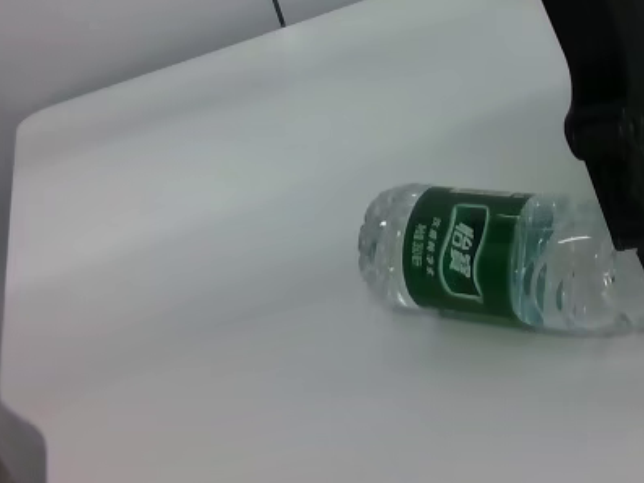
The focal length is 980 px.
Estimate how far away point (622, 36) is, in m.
0.351
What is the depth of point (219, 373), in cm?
48.0
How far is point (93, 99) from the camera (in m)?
0.833
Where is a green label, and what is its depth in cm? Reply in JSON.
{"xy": [459, 234], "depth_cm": 43.6}
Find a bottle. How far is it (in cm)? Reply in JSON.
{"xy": [513, 258], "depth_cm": 42.4}
